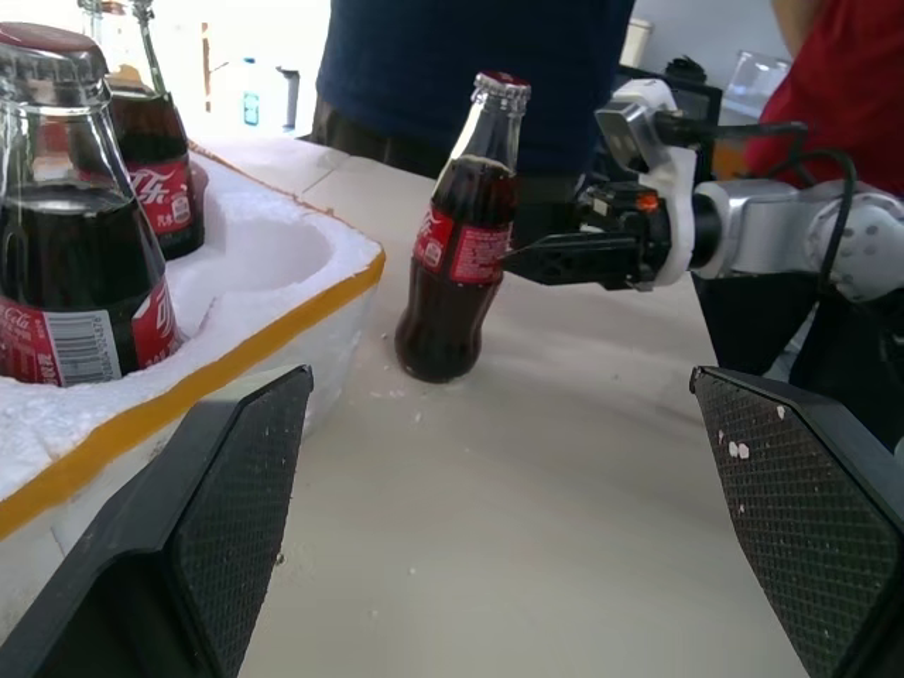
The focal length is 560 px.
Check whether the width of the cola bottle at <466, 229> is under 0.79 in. No
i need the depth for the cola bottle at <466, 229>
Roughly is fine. 30 cm
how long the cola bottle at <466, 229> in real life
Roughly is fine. 18 cm
